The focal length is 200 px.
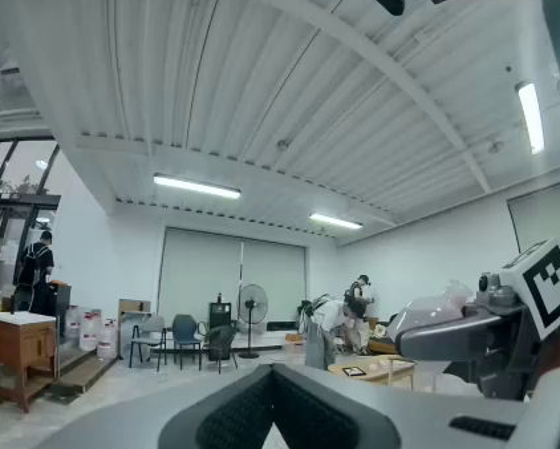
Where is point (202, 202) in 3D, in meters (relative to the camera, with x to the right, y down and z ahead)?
(-1.451, -0.441, 3.640)

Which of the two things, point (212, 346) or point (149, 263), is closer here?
point (212, 346)

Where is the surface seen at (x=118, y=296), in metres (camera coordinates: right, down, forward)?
(-2.955, 1.223, 2.842)

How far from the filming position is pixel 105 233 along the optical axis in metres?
3.10

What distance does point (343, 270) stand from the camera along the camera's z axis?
5.15 m

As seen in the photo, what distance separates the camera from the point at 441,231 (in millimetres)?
3232

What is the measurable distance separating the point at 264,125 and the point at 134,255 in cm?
326.5

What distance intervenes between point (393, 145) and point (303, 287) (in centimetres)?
363.1

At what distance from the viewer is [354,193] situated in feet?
10.82

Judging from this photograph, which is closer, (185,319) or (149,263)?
(185,319)

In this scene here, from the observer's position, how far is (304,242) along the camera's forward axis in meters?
5.03

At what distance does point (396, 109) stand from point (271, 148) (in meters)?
1.43

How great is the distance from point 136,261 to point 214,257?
1585 mm

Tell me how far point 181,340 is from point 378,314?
3978mm

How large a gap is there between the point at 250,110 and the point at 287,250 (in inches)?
137.22

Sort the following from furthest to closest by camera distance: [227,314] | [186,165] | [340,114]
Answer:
[227,314] → [186,165] → [340,114]

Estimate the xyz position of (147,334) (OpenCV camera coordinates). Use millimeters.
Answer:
(-2092, 1667, 2458)

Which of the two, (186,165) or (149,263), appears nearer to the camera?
(186,165)

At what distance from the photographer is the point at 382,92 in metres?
1.65

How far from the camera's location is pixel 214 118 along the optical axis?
1.99m

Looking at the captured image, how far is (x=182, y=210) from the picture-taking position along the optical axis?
12.871 feet

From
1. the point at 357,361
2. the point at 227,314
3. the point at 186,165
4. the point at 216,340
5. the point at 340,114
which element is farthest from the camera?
the point at 227,314

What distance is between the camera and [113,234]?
3.17m
